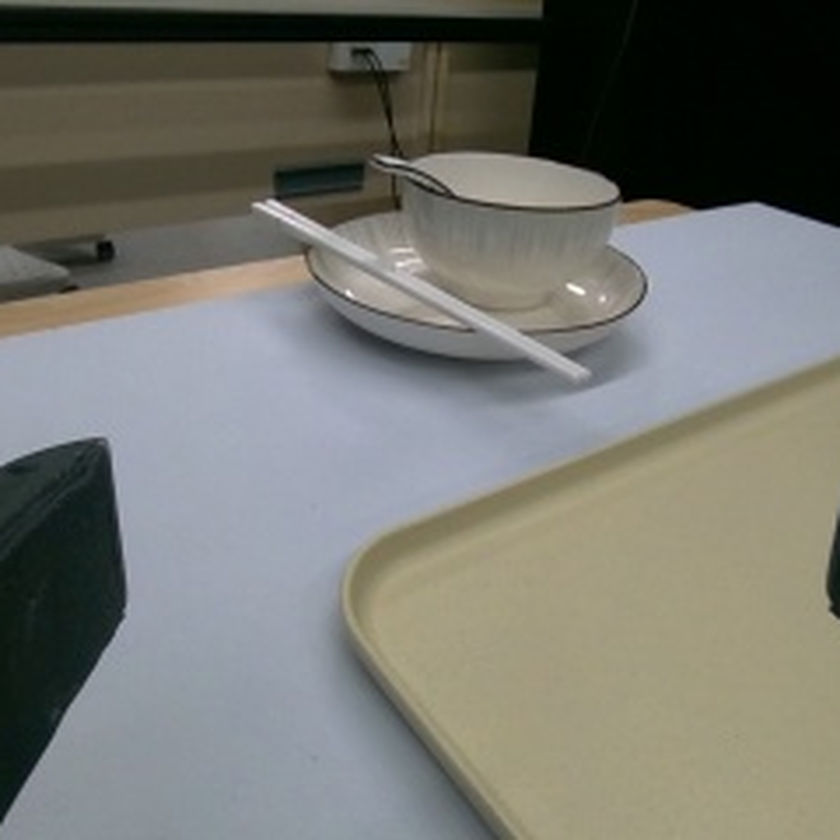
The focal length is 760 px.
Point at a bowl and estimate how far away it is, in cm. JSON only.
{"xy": [512, 236], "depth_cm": 35.8}
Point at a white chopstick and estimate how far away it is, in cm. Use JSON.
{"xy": [533, 344], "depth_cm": 31.1}
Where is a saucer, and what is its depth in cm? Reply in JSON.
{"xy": [376, 313], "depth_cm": 34.4}
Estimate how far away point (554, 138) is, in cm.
138.6
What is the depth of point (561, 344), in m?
0.349
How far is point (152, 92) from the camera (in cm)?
129.5
